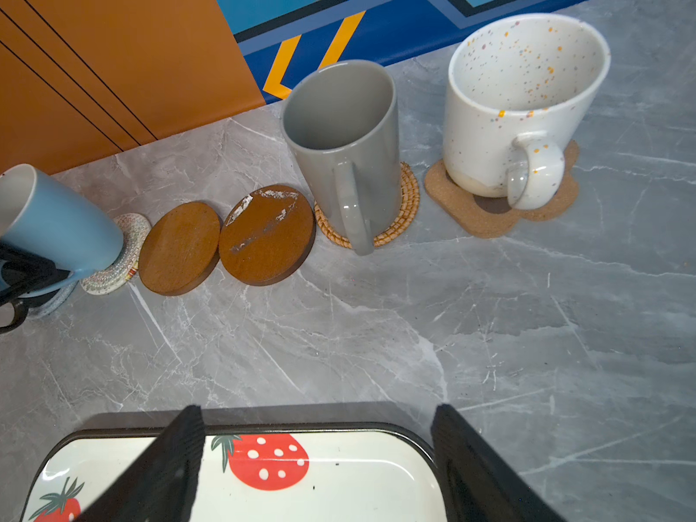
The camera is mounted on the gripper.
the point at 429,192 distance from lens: 28.8 centimeters.
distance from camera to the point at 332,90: 21.8 centimeters.
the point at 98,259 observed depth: 30.7 centimeters.
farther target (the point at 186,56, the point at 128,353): The point at 186,56.
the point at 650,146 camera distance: 26.7 centimeters.
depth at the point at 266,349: 26.4 centimeters.
